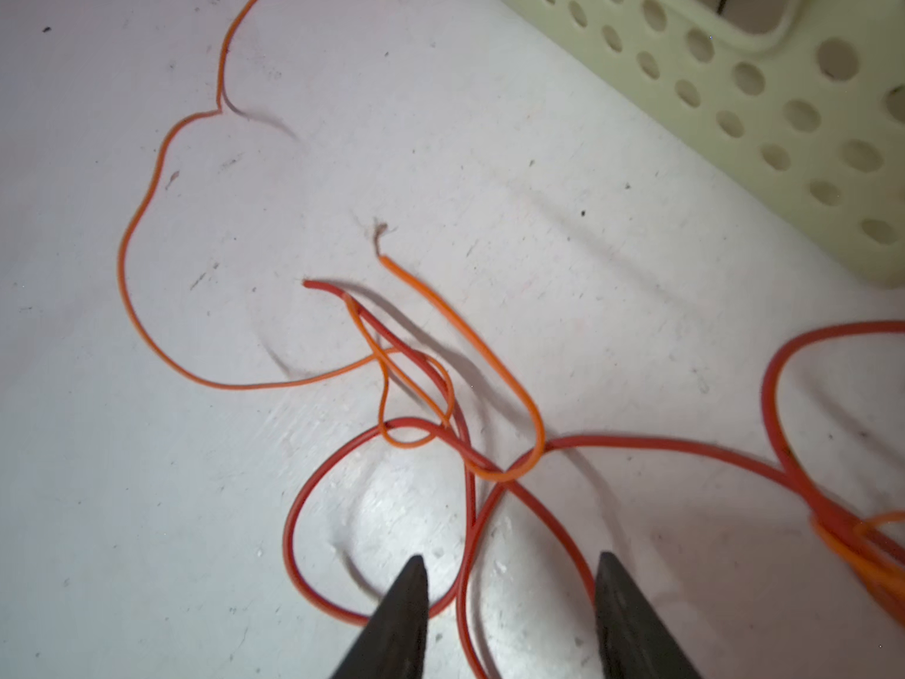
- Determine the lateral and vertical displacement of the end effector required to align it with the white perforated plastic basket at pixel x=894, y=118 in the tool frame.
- Move the gripper 0.074 metres right and 0.090 metres up.
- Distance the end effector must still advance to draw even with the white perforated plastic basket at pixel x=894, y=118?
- Still 0.022 metres.
